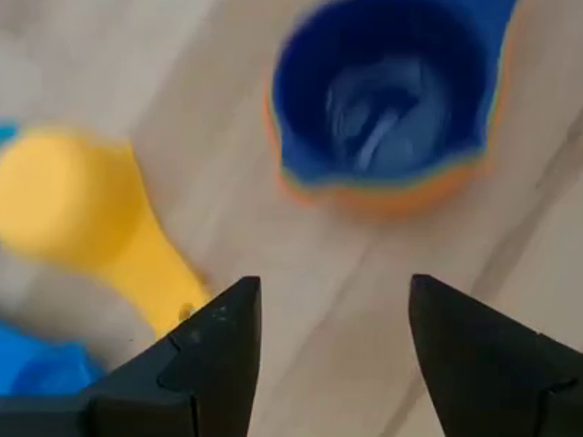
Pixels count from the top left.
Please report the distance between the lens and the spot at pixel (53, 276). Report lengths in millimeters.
around 239 mm
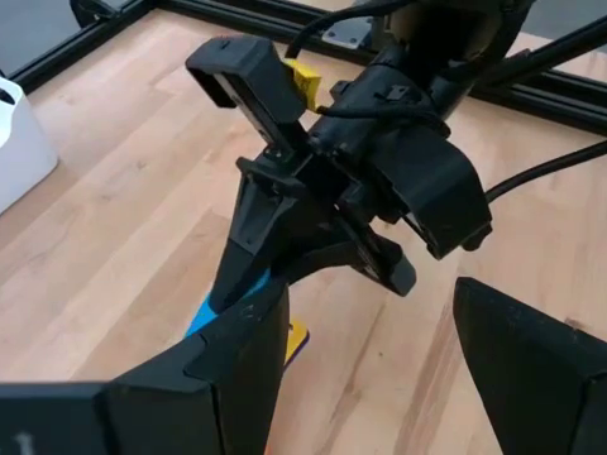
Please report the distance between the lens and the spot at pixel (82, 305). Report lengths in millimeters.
around 350 mm
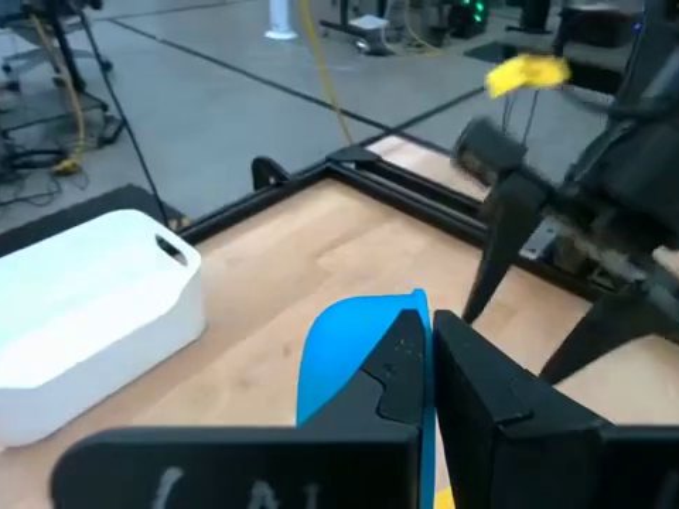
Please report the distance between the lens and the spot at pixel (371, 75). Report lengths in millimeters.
around 3602 mm
